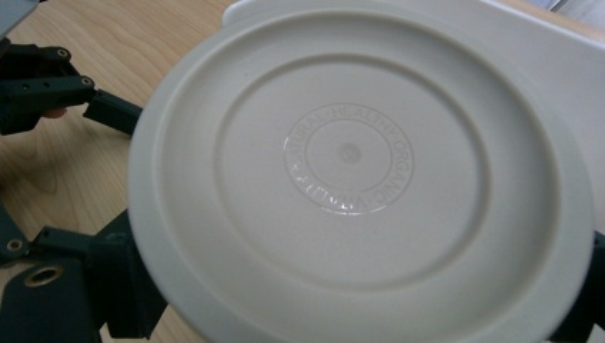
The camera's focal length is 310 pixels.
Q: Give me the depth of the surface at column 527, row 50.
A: 17.8 cm
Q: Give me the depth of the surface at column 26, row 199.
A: 20.3 cm
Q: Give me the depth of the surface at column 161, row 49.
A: 29.8 cm
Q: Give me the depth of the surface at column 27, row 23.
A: 31.9 cm
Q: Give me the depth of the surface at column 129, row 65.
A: 28.4 cm
